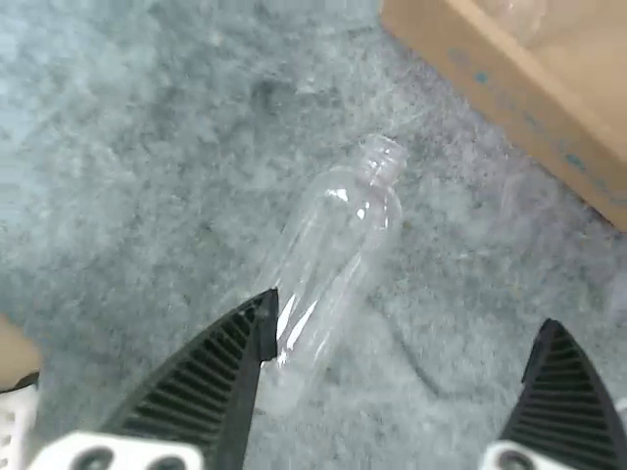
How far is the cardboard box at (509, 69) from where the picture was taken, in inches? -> 5.9 inches
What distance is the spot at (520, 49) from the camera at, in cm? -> 14.5 centimeters
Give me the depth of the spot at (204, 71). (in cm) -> 19.1 centimeters
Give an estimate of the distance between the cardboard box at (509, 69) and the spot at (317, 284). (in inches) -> 4.5 inches
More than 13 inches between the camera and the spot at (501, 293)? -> no
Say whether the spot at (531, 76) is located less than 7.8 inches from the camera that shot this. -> yes
